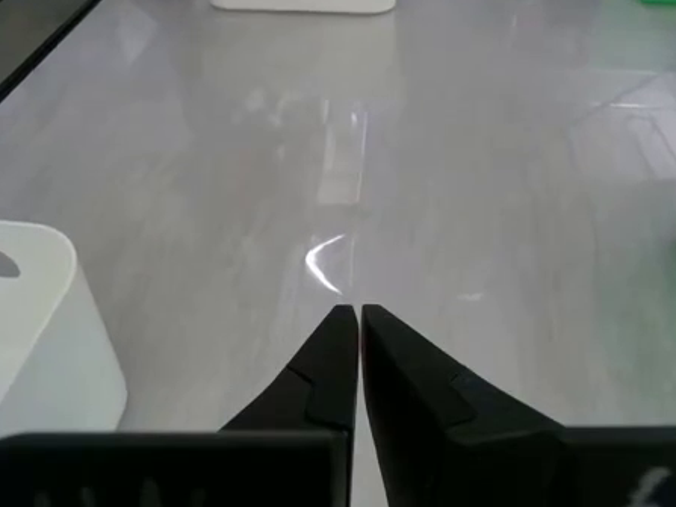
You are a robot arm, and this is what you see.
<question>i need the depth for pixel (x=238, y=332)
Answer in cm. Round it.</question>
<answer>23</answer>
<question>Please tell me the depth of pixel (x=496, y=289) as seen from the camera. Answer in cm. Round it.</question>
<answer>25</answer>
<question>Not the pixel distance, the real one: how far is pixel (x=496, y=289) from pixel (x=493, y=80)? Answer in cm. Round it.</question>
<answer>20</answer>
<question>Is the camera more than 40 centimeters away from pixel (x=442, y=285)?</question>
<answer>No.</answer>
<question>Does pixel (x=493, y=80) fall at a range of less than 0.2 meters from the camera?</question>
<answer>No.</answer>
